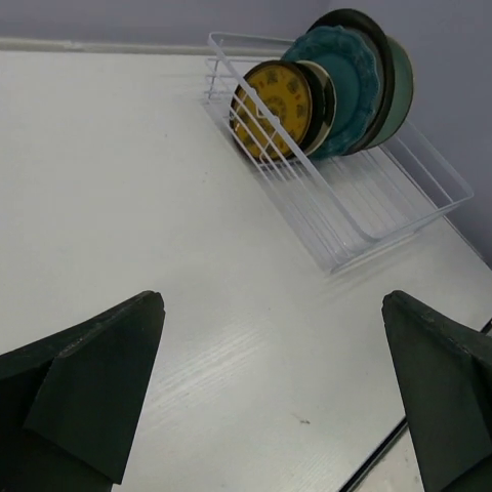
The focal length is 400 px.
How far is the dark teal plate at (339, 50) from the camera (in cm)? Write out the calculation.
True size ≈ 18.6 cm
Edge pixels: (319, 27), (353, 143)
Size in the image = √((353 - 319)² + (143 - 27)²) = 121 px
Depth = focal length × true size / size in the image = 400 × 18.6 / 121 = 61.5 cm
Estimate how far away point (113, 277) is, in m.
0.425
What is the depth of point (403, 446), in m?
0.464
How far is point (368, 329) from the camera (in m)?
0.544
